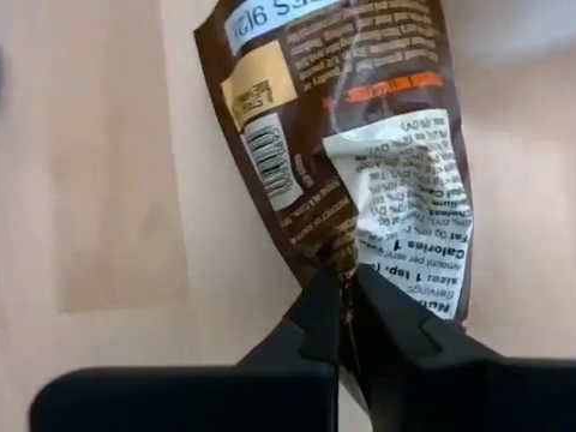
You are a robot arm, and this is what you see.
closer: pixel x=204, y=187 or pixel x=341, y=130 - Pixel x=341, y=130.
closer: pixel x=373, y=395 or pixel x=289, y=228 - Pixel x=373, y=395.
the brown spice packet at pixel x=337, y=133 distance to camera - 98 mm.
pixel x=376, y=47 distance from viewpoint - 99 mm.
measured depth of pixel x=372, y=35 - 99 mm.
distance between the brown spice packet at pixel x=337, y=133 and pixel x=376, y=47 - 25 mm.
pixel x=345, y=69 distance to camera - 99 mm.
